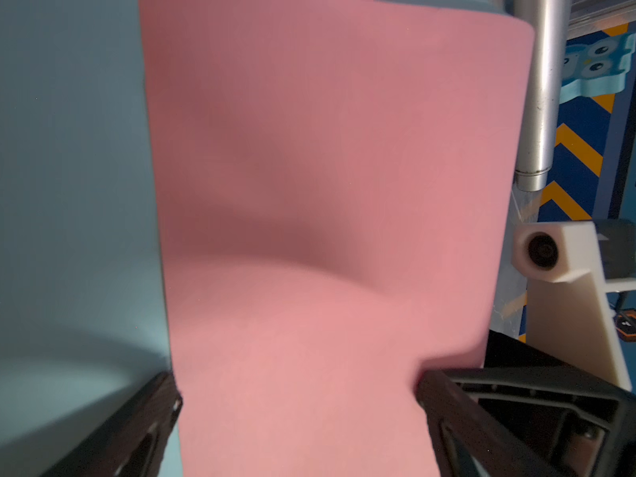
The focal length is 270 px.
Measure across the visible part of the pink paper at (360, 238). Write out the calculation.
Real size ≈ 13.9 cm
Opposite edges: (160, 238), (501, 238)
Apparent size = 501 - 160 = 341 px
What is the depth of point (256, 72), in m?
0.084
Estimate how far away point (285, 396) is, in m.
0.118
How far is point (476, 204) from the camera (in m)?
0.110
